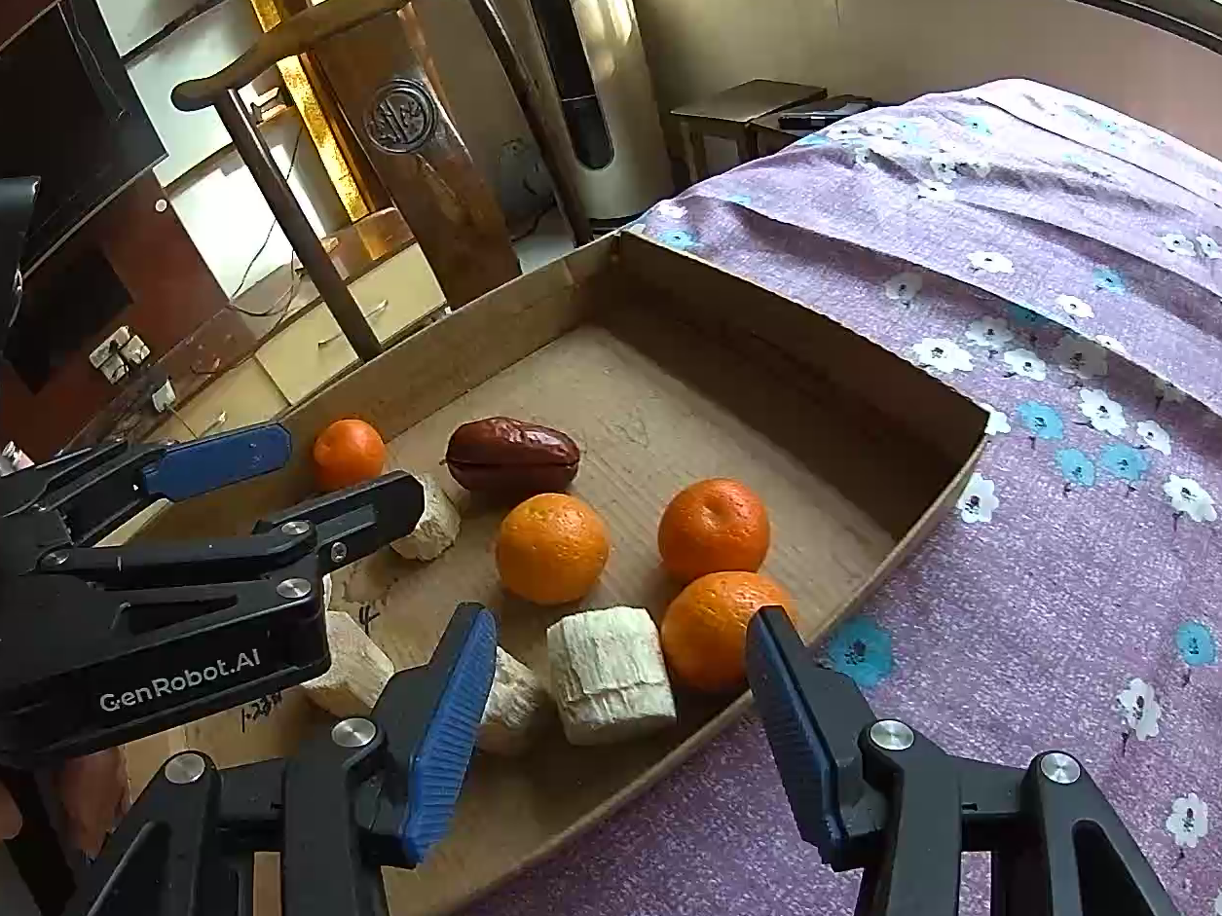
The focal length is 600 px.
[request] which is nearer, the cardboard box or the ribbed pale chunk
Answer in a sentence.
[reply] Between the cardboard box and the ribbed pale chunk, the lens is nearest to the ribbed pale chunk.
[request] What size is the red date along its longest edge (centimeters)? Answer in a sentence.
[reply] At full length, the red date measures close to 4.8 cm.
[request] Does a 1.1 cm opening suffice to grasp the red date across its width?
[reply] no
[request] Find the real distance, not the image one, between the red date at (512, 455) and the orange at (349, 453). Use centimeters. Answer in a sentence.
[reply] From the red date to the orange it is 7.9 cm.
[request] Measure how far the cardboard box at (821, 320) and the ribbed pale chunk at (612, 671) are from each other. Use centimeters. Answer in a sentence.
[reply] The distance from the cardboard box to the ribbed pale chunk is 14.4 cm.
